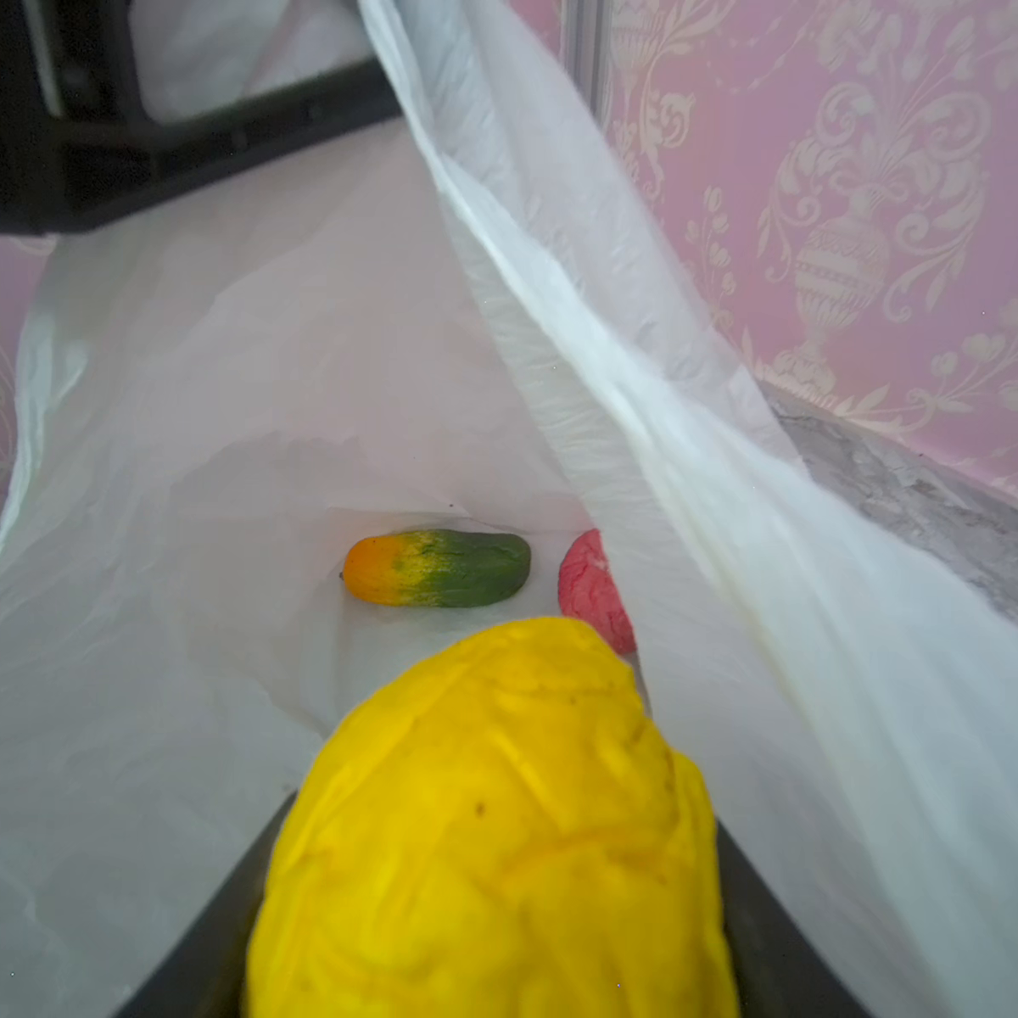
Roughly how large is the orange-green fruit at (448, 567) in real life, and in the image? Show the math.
True size ≈ 12.4 cm
Opposite edges: (344, 565), (529, 570)
Apparent size = √((529 − 344)² + (570 − 565)²) = 185 px
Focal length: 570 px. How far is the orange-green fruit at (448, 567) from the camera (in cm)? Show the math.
Depth = focal length × true size / apparent size = 570 × 12.4 / 185 = 38.2 cm
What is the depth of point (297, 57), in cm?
9.9
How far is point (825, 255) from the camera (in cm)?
54.6
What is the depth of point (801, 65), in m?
0.502
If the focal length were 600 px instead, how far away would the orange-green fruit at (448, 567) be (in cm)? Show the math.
Depth = focal length × true size / apparent size = 600 × 12.4 / 185 = 40.2 cm
